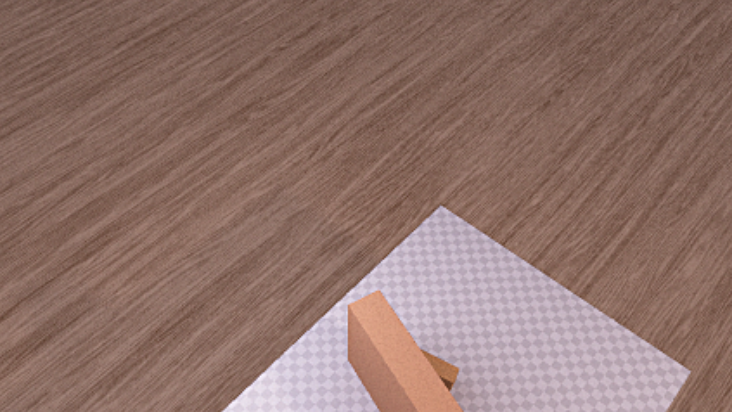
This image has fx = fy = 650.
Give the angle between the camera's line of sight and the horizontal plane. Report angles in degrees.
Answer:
51
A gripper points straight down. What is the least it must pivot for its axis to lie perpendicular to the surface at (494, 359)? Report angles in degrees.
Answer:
0
